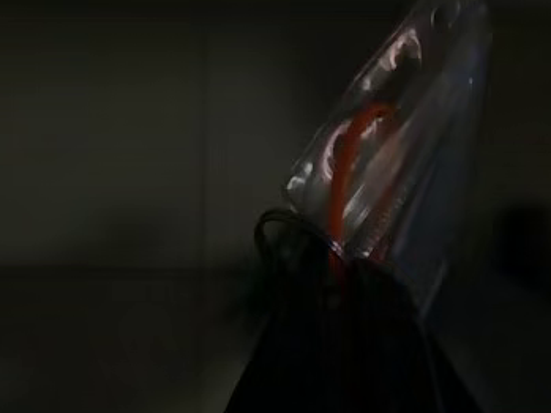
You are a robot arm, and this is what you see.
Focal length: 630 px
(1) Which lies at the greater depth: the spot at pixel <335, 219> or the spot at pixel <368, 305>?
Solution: The spot at pixel <335, 219> is more distant.
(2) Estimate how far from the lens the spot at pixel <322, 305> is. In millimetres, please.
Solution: It's 93 mm away.
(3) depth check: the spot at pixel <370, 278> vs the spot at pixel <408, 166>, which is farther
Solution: The farther one is the spot at pixel <408, 166>.
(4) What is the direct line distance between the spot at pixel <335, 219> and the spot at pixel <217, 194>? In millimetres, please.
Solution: Straight line: 563 mm.
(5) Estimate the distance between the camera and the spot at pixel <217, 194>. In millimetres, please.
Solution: That's 676 mm.
